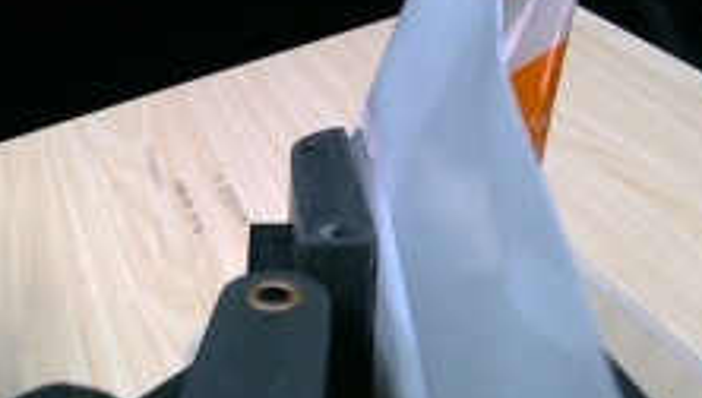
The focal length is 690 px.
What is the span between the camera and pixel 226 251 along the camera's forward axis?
0.373 metres

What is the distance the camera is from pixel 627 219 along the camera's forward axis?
14.79 inches

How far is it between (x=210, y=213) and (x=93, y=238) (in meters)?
0.069

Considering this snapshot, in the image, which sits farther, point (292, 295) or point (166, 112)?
point (166, 112)

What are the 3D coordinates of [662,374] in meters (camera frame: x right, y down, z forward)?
(0.090, 0.050, 0.216)

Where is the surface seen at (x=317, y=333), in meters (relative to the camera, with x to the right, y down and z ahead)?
(-0.003, 0.013, 0.067)

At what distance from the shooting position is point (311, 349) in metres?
0.064

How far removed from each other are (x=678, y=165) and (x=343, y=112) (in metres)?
0.201

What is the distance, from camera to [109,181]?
0.424 meters

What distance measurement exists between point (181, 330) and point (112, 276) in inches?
2.31

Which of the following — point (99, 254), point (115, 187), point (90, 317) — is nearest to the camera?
point (90, 317)

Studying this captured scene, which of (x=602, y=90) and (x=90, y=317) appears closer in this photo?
(x=90, y=317)

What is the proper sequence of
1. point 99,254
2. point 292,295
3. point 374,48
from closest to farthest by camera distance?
point 292,295
point 99,254
point 374,48

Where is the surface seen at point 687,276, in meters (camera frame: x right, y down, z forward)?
(0.158, 0.035, 0.346)

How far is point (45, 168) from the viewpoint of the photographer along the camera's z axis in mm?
438

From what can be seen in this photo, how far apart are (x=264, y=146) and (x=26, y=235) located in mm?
154

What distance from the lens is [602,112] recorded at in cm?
44.6

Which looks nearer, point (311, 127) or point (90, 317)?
point (90, 317)

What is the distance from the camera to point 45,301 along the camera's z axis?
35.4 centimetres

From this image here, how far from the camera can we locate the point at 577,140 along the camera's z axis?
42.6cm

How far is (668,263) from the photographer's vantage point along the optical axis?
0.353 metres

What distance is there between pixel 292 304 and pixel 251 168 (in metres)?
0.358
